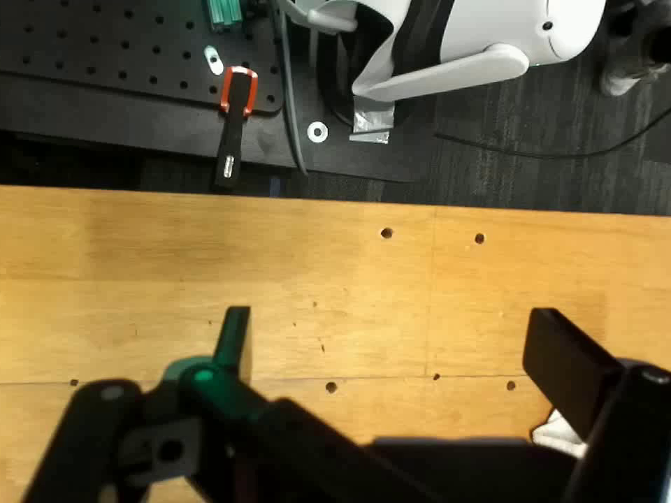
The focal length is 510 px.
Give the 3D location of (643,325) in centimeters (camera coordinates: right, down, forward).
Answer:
(26.8, 6.5, 47.2)

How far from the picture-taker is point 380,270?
1.353 ft

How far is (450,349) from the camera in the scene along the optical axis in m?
0.43

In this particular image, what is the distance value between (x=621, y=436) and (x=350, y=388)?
13.12 inches

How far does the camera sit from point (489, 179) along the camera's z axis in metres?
1.46

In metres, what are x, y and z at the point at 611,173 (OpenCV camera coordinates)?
(0.787, -0.223, 1.541)

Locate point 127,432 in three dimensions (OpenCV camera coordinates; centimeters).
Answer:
(-3.9, 3.4, 9.3)

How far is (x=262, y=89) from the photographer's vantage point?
454 millimetres

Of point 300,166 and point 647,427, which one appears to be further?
point 300,166

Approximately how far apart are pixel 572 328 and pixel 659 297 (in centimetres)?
39.5

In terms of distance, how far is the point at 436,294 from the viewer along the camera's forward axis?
1.393 feet

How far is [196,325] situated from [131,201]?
4.11 inches

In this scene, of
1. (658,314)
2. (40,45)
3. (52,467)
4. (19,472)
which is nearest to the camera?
(52,467)

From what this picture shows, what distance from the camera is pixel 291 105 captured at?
18.19 inches

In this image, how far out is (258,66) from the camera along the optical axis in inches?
17.73

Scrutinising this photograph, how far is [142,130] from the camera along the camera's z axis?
432 mm

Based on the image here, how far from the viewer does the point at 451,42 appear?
1.241 ft

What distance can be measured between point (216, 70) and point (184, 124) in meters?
0.05

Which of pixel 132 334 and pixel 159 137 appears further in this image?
pixel 159 137

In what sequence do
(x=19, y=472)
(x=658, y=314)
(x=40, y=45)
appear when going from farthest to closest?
(x=658, y=314) → (x=40, y=45) → (x=19, y=472)

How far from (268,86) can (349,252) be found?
6.76 inches

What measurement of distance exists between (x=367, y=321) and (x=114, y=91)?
286mm
